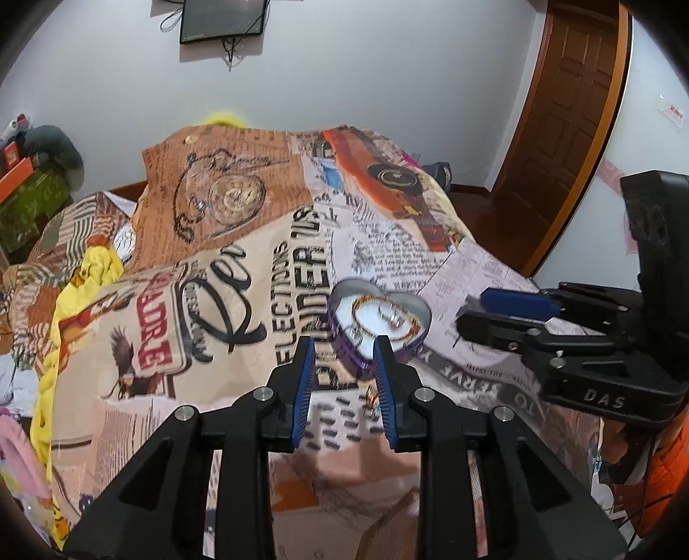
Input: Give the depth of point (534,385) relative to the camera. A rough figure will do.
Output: approximately 20 centimetres
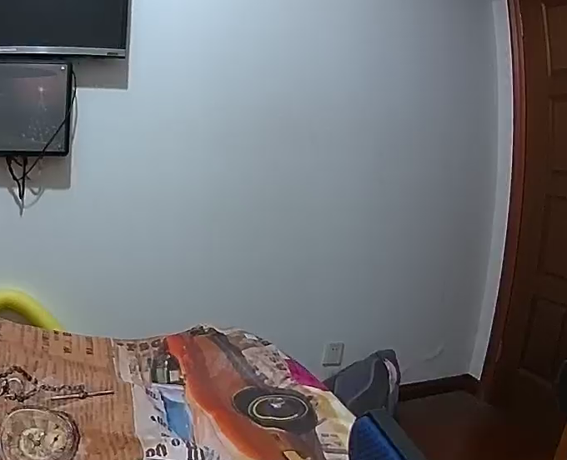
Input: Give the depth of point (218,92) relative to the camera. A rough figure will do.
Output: approximately 166 centimetres
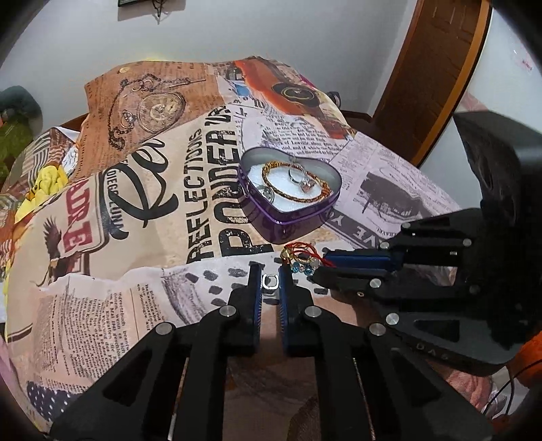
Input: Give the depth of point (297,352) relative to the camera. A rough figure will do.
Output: approximately 7 centimetres
